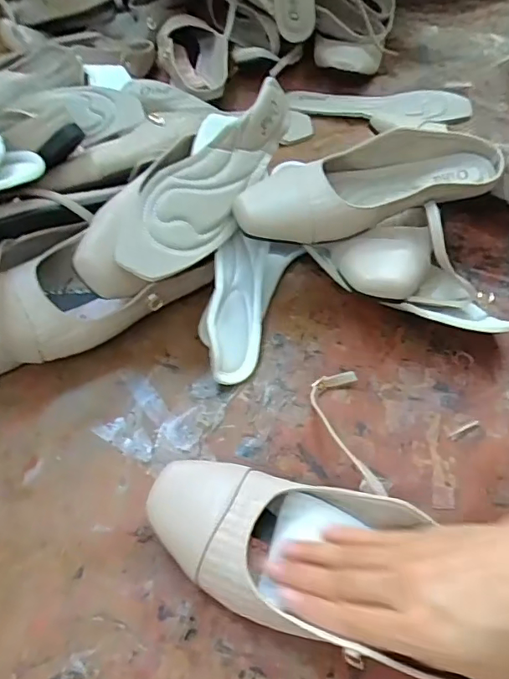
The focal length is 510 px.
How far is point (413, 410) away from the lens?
1.381ft

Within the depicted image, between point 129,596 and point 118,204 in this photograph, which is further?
point 118,204

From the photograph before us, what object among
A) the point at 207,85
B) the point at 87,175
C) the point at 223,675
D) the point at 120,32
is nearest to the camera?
the point at 223,675

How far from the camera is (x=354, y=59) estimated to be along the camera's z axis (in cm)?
73.6

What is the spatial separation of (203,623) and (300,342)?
0.24m

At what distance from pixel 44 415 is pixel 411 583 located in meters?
0.32

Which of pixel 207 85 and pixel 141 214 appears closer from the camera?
pixel 141 214

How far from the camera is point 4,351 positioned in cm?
41.8

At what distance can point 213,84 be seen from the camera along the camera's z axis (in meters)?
0.74

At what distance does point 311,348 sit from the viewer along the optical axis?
0.46 meters

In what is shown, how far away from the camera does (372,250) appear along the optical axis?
1.433 feet

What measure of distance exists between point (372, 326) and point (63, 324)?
0.27m

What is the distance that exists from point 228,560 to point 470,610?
13.8 cm

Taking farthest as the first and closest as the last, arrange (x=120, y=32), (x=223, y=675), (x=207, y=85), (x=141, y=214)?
(x=120, y=32) → (x=207, y=85) → (x=141, y=214) → (x=223, y=675)

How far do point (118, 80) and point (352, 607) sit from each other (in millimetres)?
692

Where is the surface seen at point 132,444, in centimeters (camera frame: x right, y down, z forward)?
(-9.8, 8.4, 41.2)

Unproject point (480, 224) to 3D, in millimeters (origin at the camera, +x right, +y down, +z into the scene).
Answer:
(241, -123, 548)

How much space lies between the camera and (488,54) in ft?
2.54

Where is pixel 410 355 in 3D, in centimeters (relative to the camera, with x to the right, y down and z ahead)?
(13.8, 1.4, 45.3)

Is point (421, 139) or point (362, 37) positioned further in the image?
point (362, 37)

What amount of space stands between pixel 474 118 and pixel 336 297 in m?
0.37

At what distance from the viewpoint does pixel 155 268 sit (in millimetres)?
414

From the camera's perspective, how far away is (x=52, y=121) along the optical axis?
45.4 cm
